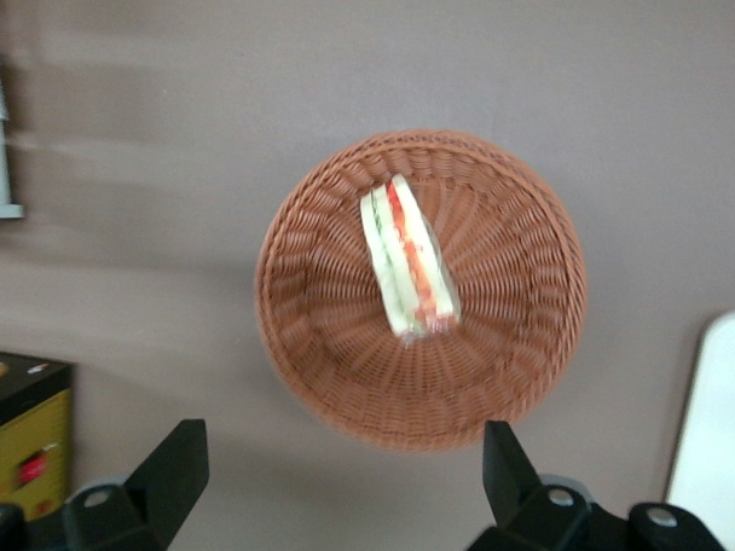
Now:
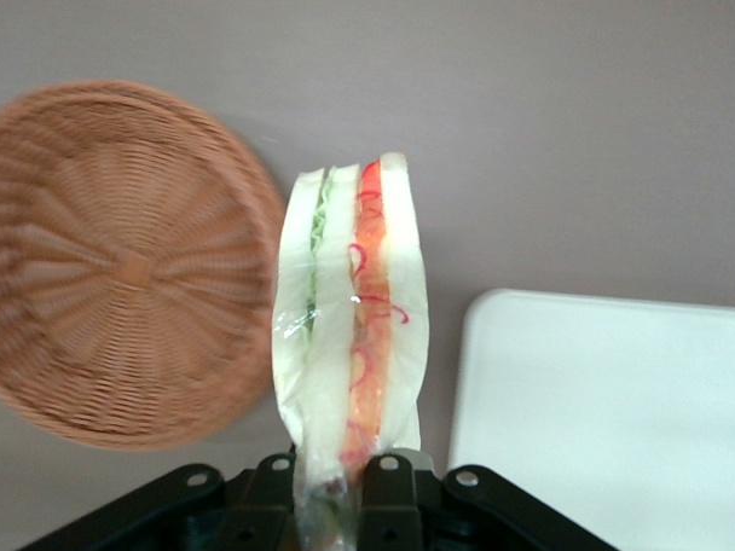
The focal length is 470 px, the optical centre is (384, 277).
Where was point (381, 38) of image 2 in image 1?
[644, 88]
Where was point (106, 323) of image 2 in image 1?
[381, 337]
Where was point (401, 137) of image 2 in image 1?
[654, 176]
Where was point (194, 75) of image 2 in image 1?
[474, 119]
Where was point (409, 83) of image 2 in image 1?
[665, 129]
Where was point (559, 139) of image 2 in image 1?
out of view
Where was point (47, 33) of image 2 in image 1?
[347, 82]
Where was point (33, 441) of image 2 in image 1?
[297, 439]
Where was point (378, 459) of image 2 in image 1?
on the gripper
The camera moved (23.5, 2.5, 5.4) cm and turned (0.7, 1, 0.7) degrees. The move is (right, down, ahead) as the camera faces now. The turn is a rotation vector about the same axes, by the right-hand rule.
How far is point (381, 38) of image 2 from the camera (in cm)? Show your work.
Same point in image 1: (644, 88)
Lens distortion: small
Without the rotation = (644, 88) rotated by (-0.7, -1, -0.7) degrees = (630, 93)
Shift in x = 630 - 381 = 249 px
Pixels from centre = 630 - 384 = 246 px
Depth = (focal length * move right - pixels from centre * move ahead) / shift = (470 * 23.5 - 246 * 5.4) / 249 = (11045 - 1328.4) / 249 = 9716.6 / 249 = 39.0 cm
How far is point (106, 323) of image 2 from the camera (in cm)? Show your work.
Same point in image 1: (381, 337)
Lens distortion: small
Without the rotation = (381, 337) rotated by (-0.7, -1, -0.7) degrees = (374, 343)
Shift in x = 374 - 106 = 268 px
Pixels from centre = 374 - 384 = -10 px
Depth = (focal length * move right - pixels from centre * move ahead) / shift = (470 * 23.5 - (-10) * 5.4) / 268 = (11045 - (-54)) / 268 = 11099 / 268 = 41.4 cm
